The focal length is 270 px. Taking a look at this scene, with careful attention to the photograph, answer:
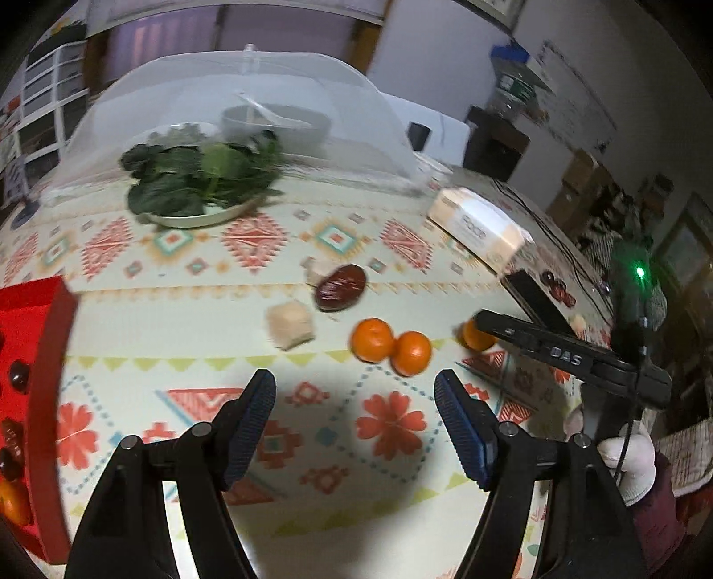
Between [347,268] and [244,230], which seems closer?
[347,268]

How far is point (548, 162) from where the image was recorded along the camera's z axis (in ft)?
5.47

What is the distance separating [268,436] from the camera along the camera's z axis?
0.16 metres

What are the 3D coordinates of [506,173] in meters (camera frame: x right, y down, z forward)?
(0.934, -0.789, 1.370)

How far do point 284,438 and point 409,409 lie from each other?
0.312 ft

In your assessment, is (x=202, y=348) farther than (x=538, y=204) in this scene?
No

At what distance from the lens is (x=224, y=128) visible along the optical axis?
1.068ft

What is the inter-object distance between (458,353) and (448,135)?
0.95 metres

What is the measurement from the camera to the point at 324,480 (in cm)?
14.6

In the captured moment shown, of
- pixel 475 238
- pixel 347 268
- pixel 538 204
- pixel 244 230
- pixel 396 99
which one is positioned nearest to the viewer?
pixel 347 268

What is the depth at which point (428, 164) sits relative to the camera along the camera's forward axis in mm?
539

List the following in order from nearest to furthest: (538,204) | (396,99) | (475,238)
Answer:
(475,238) < (396,99) < (538,204)

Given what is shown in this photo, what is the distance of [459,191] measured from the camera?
367 millimetres

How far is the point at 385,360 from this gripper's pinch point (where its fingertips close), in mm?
92

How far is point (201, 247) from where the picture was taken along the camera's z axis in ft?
0.79

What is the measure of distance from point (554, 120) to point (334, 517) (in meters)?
2.50

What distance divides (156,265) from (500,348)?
1.191 feet

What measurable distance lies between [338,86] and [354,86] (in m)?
0.03

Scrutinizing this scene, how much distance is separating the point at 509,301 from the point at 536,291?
65mm

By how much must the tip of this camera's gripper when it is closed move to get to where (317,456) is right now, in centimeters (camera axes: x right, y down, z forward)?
(-2.4, 6.6, 2.5)

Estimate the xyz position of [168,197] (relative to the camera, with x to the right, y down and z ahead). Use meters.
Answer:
(-0.190, -0.105, 0.216)

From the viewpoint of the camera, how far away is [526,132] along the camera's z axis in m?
1.43

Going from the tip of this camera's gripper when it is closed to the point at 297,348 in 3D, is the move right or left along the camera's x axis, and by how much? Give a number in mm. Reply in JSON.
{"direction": "left", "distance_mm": 44}

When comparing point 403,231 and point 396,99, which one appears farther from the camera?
point 396,99

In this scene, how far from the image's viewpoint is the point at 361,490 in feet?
0.48

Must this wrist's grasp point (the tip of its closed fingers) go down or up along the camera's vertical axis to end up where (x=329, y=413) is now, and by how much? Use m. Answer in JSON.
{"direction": "down", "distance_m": 0.043}

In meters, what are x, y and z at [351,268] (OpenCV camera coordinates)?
(-0.004, -0.028, 0.233)
